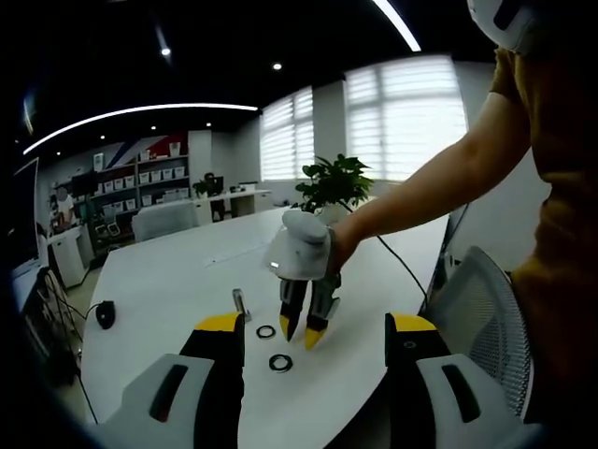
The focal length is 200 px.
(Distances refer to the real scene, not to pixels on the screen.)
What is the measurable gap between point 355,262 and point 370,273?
81mm

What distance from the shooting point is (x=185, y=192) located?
357.9cm

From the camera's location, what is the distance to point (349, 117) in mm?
2345

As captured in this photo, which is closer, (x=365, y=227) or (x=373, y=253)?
(x=365, y=227)

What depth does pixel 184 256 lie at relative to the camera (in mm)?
639

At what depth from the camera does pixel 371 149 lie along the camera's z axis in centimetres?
225.5

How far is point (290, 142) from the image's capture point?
322.7 centimetres

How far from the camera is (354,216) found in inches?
10.89

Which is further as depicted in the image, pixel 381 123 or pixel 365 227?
pixel 381 123

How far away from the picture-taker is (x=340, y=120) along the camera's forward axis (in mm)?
2390

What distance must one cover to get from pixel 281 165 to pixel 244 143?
1486 millimetres

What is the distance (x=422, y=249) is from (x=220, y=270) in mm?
698

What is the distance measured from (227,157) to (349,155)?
135.52 inches

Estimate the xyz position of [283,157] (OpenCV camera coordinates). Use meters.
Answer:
(-0.452, -1.309, 3.412)

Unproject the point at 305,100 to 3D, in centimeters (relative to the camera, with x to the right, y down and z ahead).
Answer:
(-5.7, -215.1, 279.8)

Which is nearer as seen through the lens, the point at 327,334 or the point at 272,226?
the point at 327,334

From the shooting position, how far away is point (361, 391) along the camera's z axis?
190 millimetres

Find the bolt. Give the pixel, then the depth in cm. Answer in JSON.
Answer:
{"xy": [241, 303], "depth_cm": 32.8}
